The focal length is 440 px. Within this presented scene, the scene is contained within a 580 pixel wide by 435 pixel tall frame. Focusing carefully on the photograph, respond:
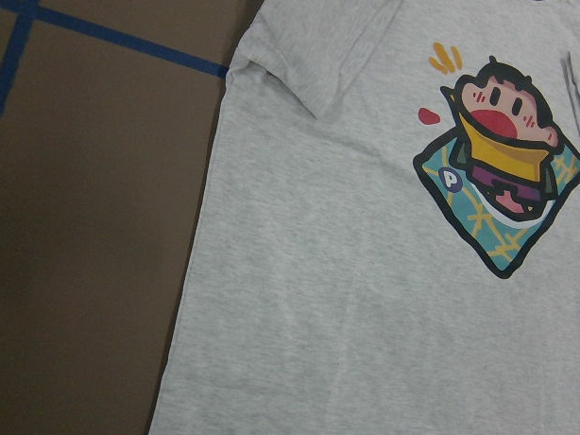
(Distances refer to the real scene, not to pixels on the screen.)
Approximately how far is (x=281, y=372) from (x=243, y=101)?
193mm

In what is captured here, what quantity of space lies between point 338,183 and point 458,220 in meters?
0.12

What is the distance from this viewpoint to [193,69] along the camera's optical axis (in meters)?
0.32

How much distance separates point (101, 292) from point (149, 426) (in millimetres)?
87

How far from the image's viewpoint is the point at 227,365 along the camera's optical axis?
28.6 centimetres

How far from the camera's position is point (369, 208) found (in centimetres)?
35.1

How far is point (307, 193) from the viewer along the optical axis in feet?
1.08

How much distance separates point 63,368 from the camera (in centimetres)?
25.9

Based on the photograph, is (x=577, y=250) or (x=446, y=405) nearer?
(x=446, y=405)

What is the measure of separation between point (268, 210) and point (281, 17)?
5.68 inches

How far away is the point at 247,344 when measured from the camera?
0.961ft

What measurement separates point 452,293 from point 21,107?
340 millimetres

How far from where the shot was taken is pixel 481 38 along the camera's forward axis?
432mm

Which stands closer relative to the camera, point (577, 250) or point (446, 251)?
point (446, 251)

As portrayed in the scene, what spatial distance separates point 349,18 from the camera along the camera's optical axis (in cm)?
37.2

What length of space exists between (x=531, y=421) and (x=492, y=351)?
2.72 inches

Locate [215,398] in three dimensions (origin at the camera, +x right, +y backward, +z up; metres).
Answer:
(-0.048, -0.282, -0.117)

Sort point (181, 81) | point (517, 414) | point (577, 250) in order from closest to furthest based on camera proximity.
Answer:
point (181, 81) < point (517, 414) < point (577, 250)

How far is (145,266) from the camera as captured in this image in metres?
0.28

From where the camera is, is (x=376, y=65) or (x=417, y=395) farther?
(x=376, y=65)

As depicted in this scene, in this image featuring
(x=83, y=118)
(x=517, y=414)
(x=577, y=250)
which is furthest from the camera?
(x=577, y=250)

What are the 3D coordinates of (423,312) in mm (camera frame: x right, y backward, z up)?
(106, -347, -75)

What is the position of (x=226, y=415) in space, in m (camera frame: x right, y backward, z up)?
(-0.041, -0.283, -0.128)
